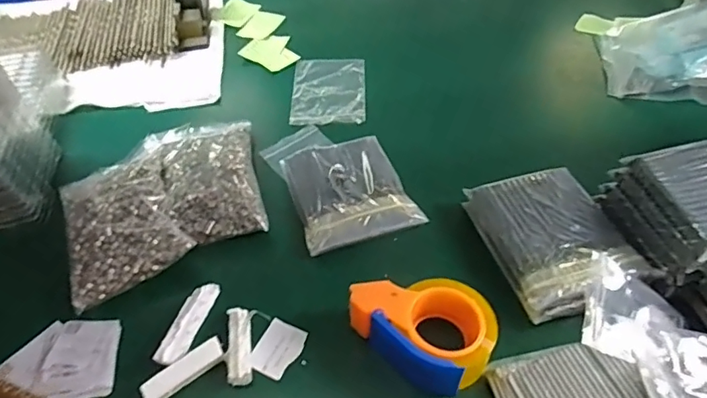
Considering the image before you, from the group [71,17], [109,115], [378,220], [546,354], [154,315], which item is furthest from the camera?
[71,17]

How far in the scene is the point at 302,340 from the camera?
0.572 m

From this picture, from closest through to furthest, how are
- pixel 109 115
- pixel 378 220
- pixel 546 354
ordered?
pixel 546 354, pixel 378 220, pixel 109 115

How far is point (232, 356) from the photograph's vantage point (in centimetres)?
54.3

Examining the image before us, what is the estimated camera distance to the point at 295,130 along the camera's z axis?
2.750ft

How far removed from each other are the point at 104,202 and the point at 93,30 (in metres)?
0.539

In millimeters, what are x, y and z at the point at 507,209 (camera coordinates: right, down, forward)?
(189, 13, 635)

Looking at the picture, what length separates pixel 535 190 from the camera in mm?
664

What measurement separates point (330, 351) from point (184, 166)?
0.341m

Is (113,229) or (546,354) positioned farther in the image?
(113,229)

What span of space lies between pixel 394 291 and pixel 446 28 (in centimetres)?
75.1

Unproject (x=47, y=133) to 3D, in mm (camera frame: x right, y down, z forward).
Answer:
(-475, -102, 805)

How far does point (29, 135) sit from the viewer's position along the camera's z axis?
74.1 cm

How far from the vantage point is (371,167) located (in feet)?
2.404

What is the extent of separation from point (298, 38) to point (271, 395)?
715 mm

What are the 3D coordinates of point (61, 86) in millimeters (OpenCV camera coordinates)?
(-529, -204, 940)

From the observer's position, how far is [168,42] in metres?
1.001

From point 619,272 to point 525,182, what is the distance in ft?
0.583

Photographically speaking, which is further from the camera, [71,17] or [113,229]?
[71,17]

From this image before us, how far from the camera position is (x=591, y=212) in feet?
2.106

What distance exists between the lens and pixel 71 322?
0.599 metres

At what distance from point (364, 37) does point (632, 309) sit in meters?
0.745

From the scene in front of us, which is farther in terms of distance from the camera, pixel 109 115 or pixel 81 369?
pixel 109 115
